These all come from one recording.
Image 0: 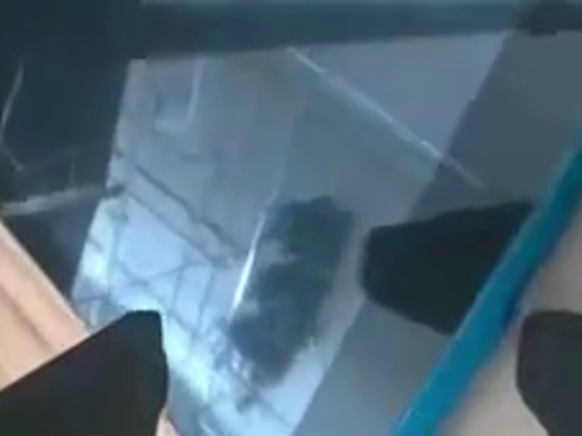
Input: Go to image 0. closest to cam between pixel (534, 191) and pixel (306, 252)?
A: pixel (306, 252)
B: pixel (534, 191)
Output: B
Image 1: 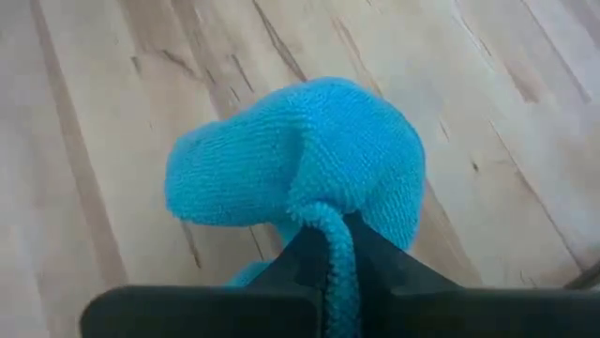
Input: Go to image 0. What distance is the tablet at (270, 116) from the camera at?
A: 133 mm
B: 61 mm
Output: A
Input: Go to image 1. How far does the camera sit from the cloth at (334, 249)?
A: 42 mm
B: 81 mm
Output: B
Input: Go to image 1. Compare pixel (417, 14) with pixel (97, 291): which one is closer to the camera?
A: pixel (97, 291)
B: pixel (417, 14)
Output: A
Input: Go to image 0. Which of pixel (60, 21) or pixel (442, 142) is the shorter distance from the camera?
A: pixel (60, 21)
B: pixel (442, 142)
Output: B
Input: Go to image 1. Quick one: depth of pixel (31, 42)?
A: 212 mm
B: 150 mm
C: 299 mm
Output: A
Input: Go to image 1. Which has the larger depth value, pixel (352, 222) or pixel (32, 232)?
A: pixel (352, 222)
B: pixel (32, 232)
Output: B
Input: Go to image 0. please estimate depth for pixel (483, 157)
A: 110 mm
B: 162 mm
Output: A
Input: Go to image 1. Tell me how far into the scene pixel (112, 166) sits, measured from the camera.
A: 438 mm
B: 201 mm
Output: B
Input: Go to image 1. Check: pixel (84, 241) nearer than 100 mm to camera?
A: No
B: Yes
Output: A
